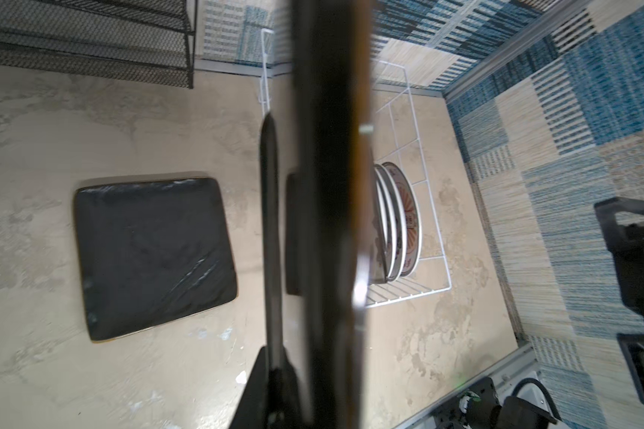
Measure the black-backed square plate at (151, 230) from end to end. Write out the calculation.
Physical span ~ 20.1 cm
Edges: (146, 182), (164, 322)
Span in the image = sqrt((164 - 146)**2 + (322 - 182)**2) = 141 px
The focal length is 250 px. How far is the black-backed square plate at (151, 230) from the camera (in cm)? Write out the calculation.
Distance from the camera = focal length * physical span / span in the image = 250 * 20.1 / 141 = 35.6 cm
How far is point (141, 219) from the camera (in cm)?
38.1
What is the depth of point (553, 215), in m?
0.631
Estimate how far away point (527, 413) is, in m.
0.447
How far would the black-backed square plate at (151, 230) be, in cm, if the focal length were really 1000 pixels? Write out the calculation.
Distance from the camera = focal length * physical span / span in the image = 1000 * 20.1 / 141 = 142.6 cm
